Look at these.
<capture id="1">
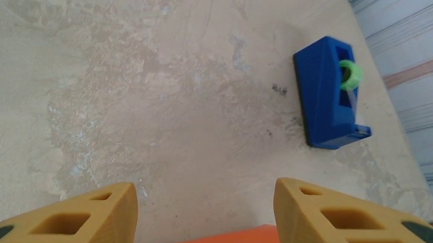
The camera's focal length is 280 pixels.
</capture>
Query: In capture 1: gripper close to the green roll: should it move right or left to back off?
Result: left
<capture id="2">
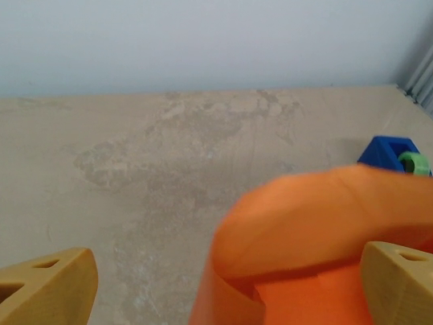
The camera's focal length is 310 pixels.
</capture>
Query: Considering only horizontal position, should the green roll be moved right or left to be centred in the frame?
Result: left
